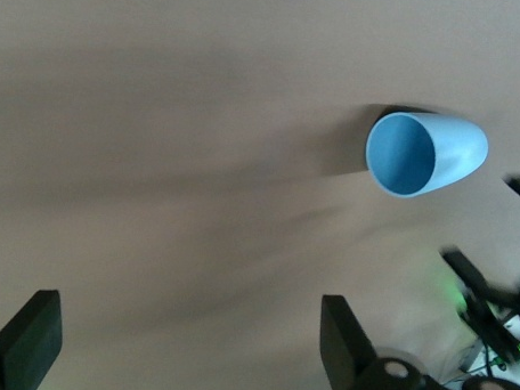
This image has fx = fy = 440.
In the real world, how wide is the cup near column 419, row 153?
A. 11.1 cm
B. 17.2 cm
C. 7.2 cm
C.

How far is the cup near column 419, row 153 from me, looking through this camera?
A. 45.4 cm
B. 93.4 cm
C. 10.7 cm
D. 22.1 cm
A.

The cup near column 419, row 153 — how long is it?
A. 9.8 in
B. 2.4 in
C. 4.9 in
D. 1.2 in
C.

